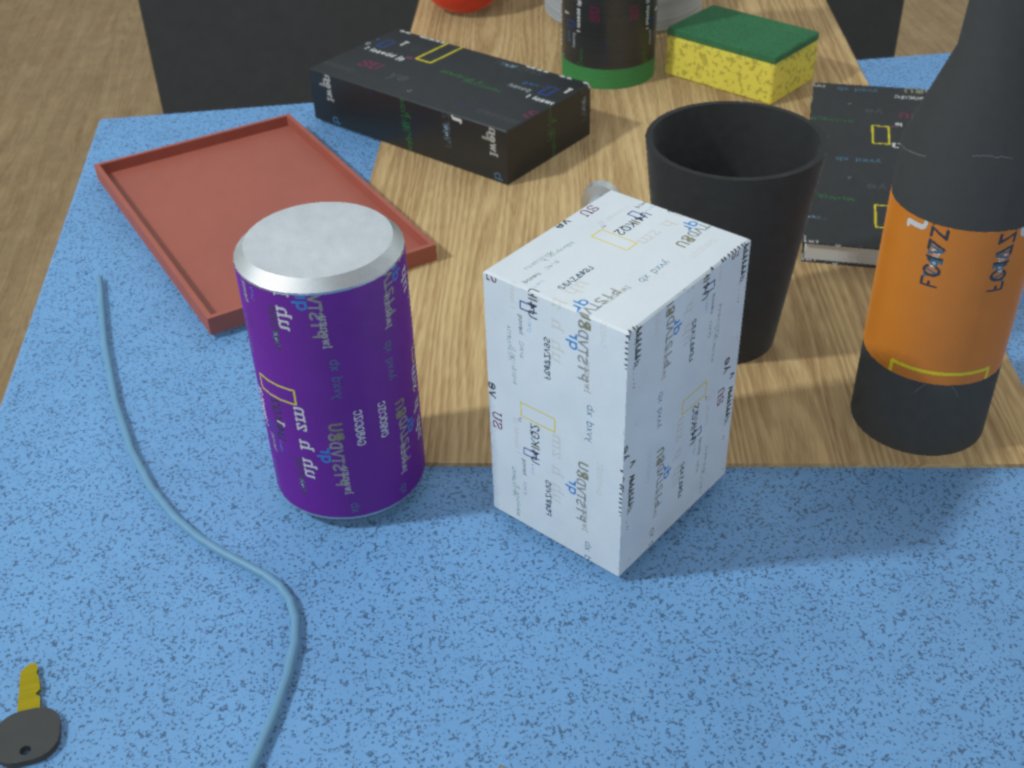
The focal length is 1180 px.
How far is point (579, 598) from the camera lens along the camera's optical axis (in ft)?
1.541

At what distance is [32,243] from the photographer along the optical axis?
7.813ft

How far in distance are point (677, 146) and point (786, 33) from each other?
0.314m

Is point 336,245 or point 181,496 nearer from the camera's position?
point 336,245

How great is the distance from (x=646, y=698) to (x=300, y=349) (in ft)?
0.600

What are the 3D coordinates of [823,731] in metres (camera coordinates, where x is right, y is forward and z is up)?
(0.110, 0.417, -0.123)

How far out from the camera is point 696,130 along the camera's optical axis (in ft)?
1.898

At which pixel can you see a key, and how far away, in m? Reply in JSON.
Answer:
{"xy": [29, 725], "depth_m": 0.424}

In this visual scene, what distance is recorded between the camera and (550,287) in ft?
1.397

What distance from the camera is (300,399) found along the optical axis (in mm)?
463

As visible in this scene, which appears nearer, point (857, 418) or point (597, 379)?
point (597, 379)

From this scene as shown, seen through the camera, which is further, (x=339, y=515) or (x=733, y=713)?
(x=339, y=515)

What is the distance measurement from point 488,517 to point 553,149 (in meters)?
0.337

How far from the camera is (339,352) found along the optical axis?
0.448 metres

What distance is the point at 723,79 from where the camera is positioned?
84.1cm

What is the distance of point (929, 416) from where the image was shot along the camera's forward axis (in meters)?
0.516

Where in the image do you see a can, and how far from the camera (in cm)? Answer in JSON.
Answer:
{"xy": [334, 356], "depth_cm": 44.9}

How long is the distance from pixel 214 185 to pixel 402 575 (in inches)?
14.33

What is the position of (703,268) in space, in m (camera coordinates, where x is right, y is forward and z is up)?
(0.070, 0.433, 0.043)
